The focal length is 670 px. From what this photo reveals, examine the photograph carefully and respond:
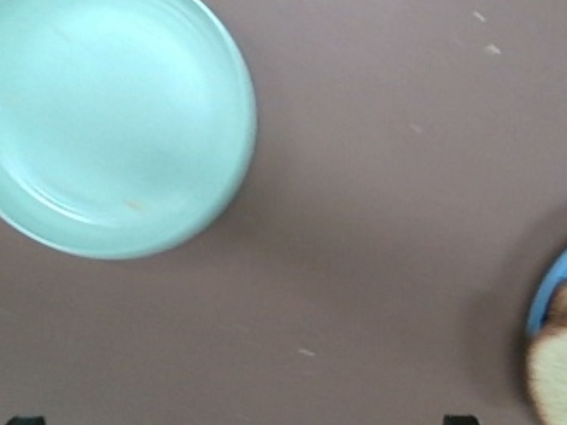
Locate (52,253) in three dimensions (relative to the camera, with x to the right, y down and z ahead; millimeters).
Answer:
(-167, 29, 487)

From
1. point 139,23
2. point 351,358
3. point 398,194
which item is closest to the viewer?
point 139,23

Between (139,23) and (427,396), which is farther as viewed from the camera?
(427,396)

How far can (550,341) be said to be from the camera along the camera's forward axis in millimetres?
481

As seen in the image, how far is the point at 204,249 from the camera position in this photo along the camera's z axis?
0.49m

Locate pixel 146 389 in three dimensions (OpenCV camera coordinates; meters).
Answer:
(-0.105, 0.135, 0.522)

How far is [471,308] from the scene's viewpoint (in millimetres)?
515

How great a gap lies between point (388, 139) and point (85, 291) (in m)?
0.25

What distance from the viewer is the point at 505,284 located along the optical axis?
1.674ft

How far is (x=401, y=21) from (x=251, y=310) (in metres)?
0.23

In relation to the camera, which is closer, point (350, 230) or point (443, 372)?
point (350, 230)

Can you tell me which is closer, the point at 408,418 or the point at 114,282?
the point at 114,282

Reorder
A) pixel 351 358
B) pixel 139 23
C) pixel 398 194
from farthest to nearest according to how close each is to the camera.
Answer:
pixel 351 358, pixel 398 194, pixel 139 23

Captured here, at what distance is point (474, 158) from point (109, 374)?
0.32m

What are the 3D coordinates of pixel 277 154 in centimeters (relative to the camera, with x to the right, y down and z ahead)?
(-0.4, -4.1, 47.4)

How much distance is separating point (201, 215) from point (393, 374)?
198 mm

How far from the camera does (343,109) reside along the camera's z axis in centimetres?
46.7

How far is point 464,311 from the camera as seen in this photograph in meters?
0.52

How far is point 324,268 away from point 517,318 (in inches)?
6.19

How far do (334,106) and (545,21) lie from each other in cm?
15.7

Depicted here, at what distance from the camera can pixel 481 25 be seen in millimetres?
454

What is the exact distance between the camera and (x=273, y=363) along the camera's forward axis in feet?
1.71

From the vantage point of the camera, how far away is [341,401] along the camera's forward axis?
532mm
